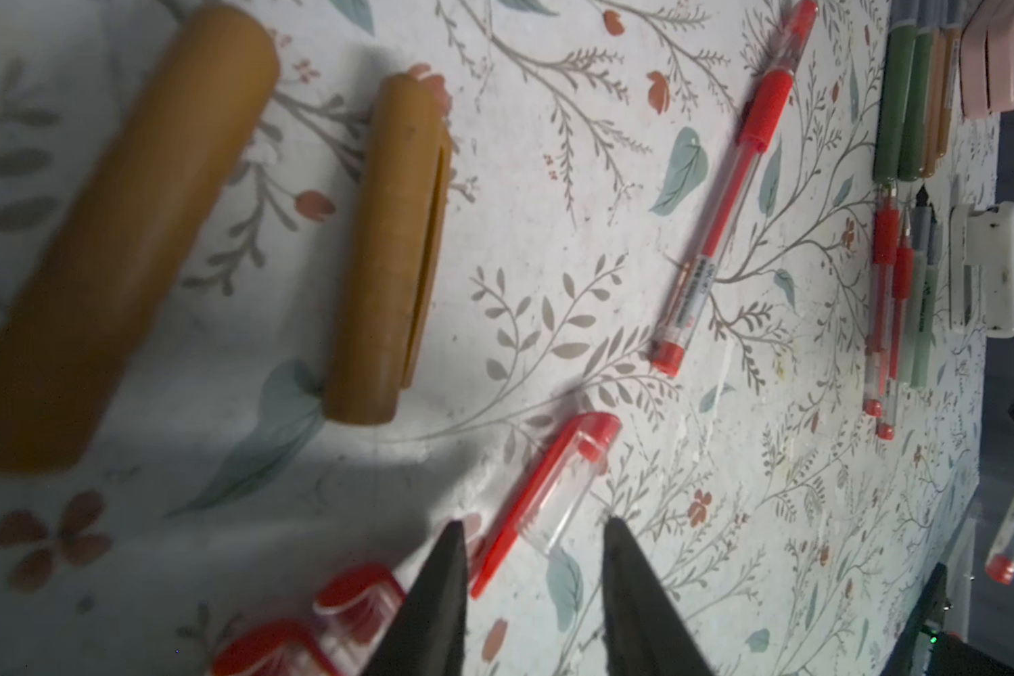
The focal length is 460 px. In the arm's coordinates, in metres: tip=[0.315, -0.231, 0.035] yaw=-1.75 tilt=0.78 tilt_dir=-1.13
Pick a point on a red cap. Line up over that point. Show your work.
Red cap: pixel (669, 354)
Spot straight below the gripper: (486, 508)
Error right in the image ~ 0.062 m
Error up in the image ~ 0.028 m
Image right, in the arm's axes = (cos(yaw), sin(yaw)) = (cos(-1.75), sin(-1.75)) = (-0.178, -0.984)
Image up, in the arm's axes = (-sin(yaw), cos(yaw)) = (0.984, -0.178)
Move = error right * image right + error up * image up = 0.062 * (-0.178, -0.984) + 0.028 * (0.984, -0.178) = (0.017, -0.066) m
Target = tip + move = (0.315, -0.231) + (0.017, -0.066) = (0.332, -0.297) m
Distance to move = sqrt(0.017**2 + (-0.066)**2) = 0.068 m
Already lined up (within 0.02 m)? 0.068 >= 0.02, so no
